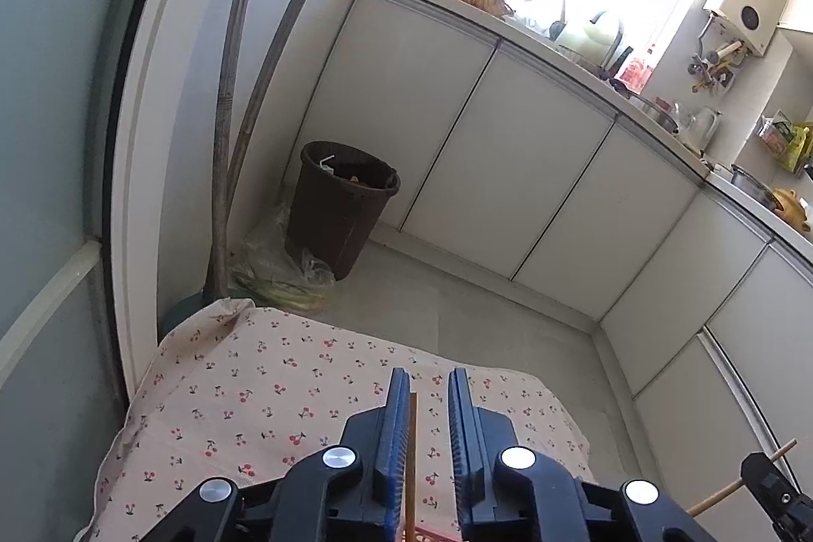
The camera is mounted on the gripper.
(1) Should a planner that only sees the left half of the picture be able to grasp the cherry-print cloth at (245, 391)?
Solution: Yes.
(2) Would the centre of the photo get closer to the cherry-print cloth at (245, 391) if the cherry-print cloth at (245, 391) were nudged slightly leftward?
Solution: No.
